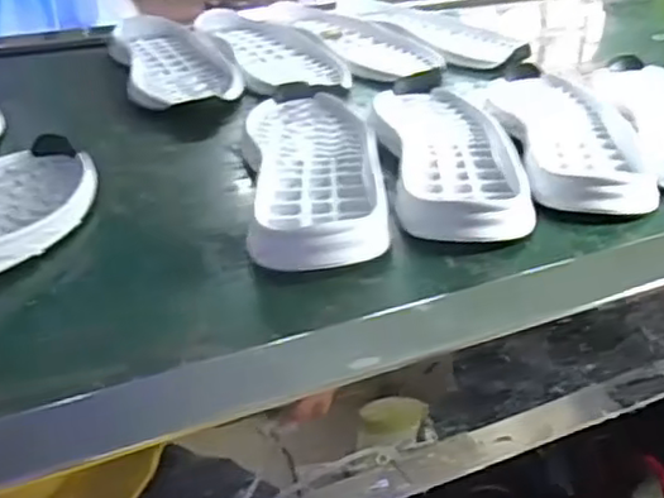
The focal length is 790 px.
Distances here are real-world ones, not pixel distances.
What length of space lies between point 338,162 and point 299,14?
41.1 cm

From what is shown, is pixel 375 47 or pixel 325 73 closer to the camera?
pixel 325 73

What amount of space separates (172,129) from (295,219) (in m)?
0.216

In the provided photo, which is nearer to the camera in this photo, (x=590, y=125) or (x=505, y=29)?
(x=590, y=125)

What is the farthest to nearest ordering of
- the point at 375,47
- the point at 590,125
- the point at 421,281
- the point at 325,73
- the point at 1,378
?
the point at 375,47, the point at 325,73, the point at 590,125, the point at 421,281, the point at 1,378

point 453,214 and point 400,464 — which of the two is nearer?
point 453,214

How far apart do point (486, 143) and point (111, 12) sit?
3.041ft

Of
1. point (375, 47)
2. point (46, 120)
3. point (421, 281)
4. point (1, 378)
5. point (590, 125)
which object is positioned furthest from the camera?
point (375, 47)

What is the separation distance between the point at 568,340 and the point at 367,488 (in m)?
0.396

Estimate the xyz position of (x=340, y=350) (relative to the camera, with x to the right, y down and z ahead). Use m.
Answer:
(0.005, 0.049, 0.386)

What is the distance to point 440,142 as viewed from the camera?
0.591 m

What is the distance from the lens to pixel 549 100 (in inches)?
26.27

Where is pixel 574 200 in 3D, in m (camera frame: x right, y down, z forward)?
(0.153, -0.031, 0.489)

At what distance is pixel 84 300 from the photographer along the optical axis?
446 mm

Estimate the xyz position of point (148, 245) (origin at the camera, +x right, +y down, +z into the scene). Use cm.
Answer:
(-11.0, -0.2, 48.8)

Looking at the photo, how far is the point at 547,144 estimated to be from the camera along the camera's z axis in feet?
1.917

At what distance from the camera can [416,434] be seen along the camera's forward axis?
854 mm

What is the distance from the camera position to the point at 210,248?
47.6cm

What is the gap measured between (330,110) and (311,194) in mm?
157

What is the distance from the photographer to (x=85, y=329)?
0.422 m

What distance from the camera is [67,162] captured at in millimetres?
564

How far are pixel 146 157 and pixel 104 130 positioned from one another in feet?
0.212

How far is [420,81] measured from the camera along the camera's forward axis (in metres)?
0.704
